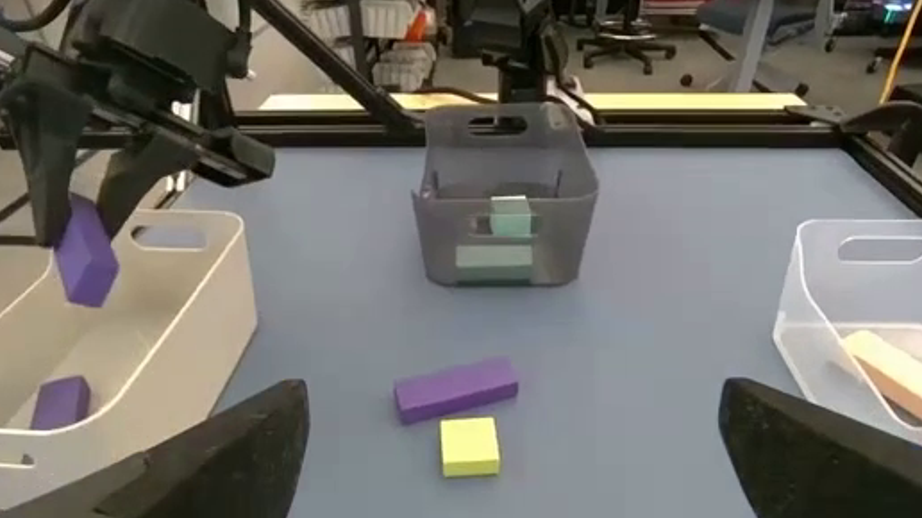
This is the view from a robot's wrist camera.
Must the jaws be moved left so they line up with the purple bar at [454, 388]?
yes

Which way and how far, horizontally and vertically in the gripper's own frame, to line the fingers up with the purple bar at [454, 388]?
1.3 centimetres left; 11.8 centimetres down

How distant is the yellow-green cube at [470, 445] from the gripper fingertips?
~21.9 centimetres

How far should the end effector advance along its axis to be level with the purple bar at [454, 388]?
~21.7 centimetres

